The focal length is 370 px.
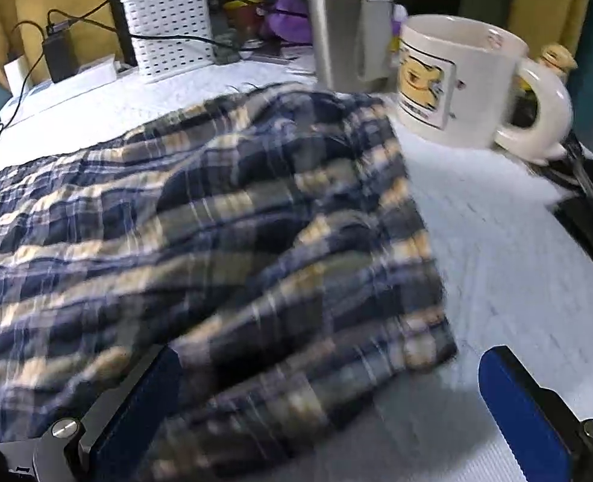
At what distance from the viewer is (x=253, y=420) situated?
0.117 meters

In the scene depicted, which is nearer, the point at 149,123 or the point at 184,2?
the point at 149,123

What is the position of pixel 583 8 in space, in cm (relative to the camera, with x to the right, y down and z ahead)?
(44.7, -37.9, 37.1)

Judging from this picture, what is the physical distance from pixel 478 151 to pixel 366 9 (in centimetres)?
13.9

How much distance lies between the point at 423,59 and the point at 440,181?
0.284ft

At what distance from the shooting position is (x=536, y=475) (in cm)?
6.1

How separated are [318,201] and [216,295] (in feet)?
0.201

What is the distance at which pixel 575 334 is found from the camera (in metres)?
0.142

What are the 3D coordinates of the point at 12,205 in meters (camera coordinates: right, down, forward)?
(-0.223, -0.028, 0.227)

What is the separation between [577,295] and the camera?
0.513ft

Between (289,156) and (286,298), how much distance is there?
0.227 feet

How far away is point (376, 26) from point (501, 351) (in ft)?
0.848

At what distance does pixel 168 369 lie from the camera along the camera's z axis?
0.103 metres

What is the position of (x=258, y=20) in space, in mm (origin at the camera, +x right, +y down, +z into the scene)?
(-58, -304, 448)

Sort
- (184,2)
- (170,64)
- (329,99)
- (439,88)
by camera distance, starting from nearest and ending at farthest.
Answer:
(329,99) < (439,88) < (184,2) < (170,64)

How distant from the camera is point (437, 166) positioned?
0.239 meters

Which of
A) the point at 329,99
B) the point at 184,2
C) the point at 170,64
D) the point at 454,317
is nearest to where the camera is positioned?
the point at 454,317

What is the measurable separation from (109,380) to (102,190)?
0.400 feet

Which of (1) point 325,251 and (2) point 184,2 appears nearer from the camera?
(1) point 325,251

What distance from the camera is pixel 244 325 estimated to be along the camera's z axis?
135mm

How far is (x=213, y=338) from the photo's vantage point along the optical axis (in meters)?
0.136

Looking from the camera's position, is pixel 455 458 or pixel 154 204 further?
pixel 154 204

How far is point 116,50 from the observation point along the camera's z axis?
45.3 cm
